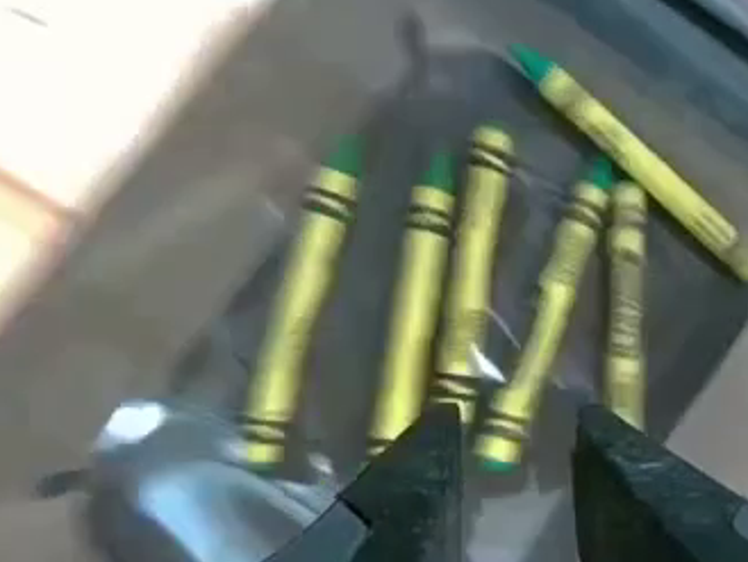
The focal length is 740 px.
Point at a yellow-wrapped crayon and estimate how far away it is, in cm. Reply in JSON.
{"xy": [508, 415], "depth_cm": 19.5}
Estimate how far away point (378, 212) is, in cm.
20.4
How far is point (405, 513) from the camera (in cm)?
7.1
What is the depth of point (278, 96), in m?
0.20
